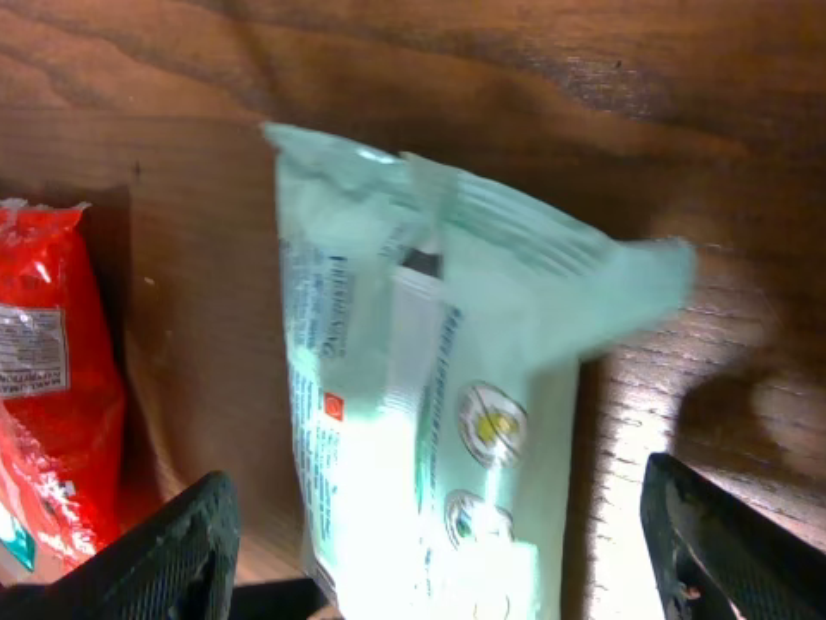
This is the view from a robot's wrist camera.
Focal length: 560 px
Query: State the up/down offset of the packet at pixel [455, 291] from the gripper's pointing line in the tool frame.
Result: 3.8 cm up.
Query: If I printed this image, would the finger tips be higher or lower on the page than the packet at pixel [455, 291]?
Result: Lower.
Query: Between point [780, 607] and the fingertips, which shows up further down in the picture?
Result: Point [780, 607].
